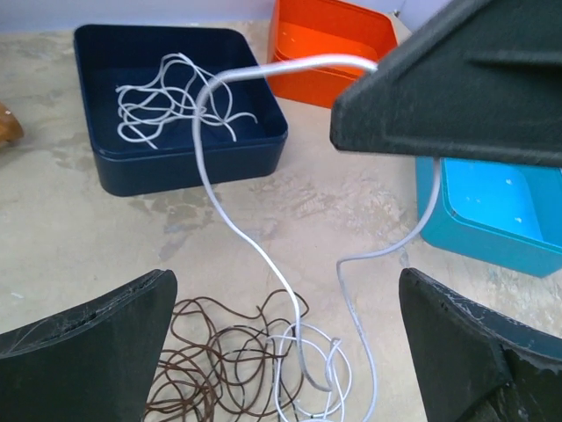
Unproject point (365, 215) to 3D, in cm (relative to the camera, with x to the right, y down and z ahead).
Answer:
(9.7, 0.6, 42.7)

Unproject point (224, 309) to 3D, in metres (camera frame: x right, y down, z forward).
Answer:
(-0.049, 0.085, 0.331)

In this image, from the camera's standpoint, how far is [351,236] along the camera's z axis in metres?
0.407

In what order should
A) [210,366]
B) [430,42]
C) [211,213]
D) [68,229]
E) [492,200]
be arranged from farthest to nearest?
1. [492,200]
2. [211,213]
3. [68,229]
4. [210,366]
5. [430,42]

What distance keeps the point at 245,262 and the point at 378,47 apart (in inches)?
17.77

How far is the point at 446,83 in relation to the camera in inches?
3.44

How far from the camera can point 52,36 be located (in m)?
0.467

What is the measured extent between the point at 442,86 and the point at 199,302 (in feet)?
0.938

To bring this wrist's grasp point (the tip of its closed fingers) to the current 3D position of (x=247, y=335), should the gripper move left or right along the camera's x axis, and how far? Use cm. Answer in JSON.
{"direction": "left", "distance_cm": 3.0}

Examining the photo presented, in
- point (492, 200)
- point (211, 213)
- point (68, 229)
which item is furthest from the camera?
point (492, 200)

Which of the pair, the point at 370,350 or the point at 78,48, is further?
the point at 78,48

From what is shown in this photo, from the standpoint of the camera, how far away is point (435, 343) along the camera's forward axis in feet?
0.346

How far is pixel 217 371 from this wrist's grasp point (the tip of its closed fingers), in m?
0.191

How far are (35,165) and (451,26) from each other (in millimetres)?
389

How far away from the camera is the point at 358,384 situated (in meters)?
0.320

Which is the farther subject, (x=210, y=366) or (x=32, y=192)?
(x=32, y=192)

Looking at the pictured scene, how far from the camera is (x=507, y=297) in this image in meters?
0.410

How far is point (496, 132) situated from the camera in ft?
0.295

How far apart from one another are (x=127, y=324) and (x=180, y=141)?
336mm

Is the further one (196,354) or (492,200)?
(492,200)

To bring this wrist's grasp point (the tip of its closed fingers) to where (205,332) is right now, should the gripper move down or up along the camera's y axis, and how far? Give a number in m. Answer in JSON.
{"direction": "down", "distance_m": 0.075}

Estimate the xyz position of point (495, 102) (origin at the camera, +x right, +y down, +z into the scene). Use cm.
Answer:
(5.2, -2.6, 8.8)

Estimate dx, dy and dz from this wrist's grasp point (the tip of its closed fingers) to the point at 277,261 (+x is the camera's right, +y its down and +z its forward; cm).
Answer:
(-0.4, 2.3, 22.1)

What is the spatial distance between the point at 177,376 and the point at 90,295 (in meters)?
0.097

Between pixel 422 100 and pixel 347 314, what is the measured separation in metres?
0.295

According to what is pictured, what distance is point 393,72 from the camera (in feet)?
0.286

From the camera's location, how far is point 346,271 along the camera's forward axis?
38.1cm
